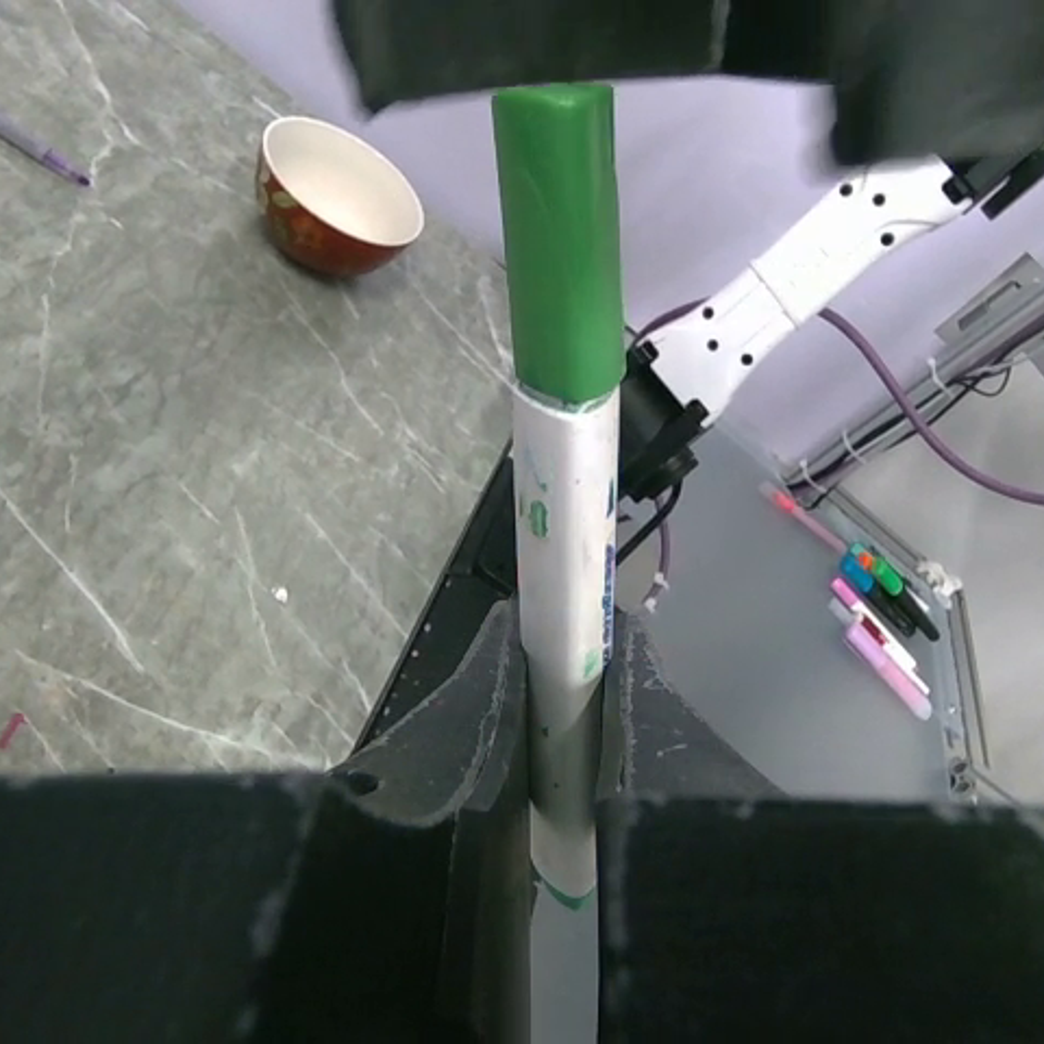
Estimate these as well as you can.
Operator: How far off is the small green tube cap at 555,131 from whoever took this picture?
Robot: 7.7 cm
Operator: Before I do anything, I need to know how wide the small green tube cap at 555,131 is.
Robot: 1.1 cm
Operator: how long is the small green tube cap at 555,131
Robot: 3.0 cm
